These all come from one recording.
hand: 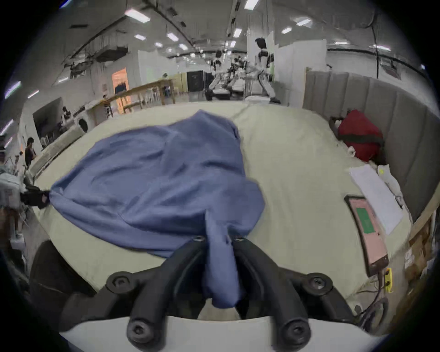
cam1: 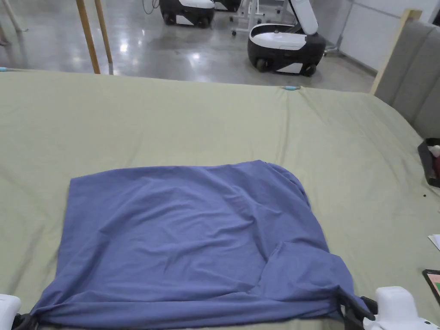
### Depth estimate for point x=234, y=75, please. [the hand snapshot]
367.0 centimeters.

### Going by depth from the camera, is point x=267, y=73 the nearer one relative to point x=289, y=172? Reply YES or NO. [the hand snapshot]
NO

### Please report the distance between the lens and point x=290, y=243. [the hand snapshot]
About 14.1 centimeters.

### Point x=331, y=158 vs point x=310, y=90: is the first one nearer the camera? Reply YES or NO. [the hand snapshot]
YES

